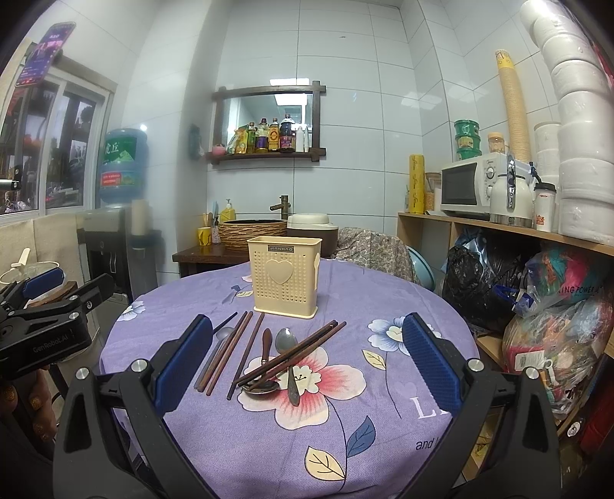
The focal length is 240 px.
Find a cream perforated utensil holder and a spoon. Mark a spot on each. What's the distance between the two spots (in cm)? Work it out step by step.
Cream perforated utensil holder: pixel (284, 264), depth ≈ 45.2 cm
Spoon: pixel (286, 340), depth ≈ 36.3 cm
Offset in the image plane ≈ 11.9 cm
Depth offset = 45.2 - 36.3 = 8.9 cm
Total distance = √(offset in the image plane² + depth offset²) = √(11.9² + 8.9²) = 14.9 cm
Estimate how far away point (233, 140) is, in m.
1.329
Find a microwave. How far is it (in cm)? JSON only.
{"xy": [467, 180], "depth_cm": 83.2}
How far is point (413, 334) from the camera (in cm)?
9.6
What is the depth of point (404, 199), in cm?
147.7
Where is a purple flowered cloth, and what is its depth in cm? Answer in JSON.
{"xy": [367, 422], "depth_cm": 20.2}
